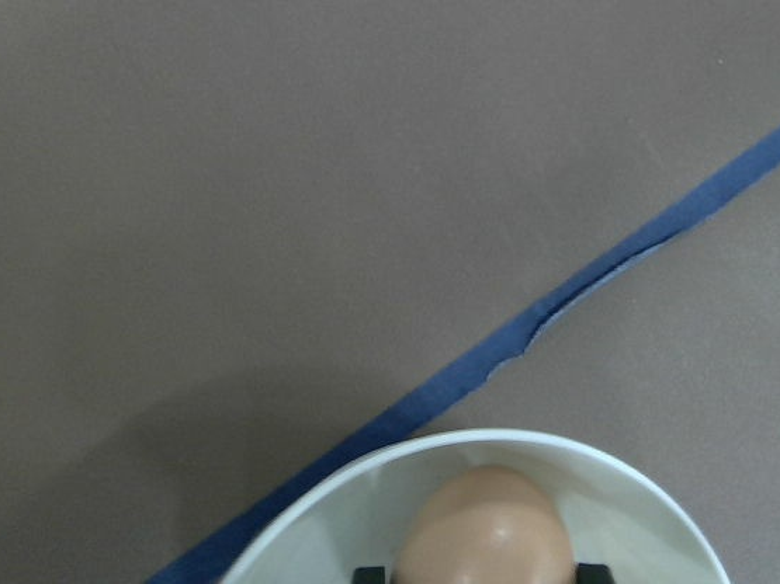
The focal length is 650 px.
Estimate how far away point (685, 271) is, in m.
0.195
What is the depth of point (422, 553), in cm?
15.3
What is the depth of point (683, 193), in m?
0.197
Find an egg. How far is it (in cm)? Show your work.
Pixel: (489, 528)
Edges: (413, 525), (565, 525)
Size in the image = 565 − 413 = 152 px
Physical size ≈ 3.8 cm
Depth = focal length × physical size ÷ size in the image = 650 × 3.8 ÷ 152 = 16.2 cm
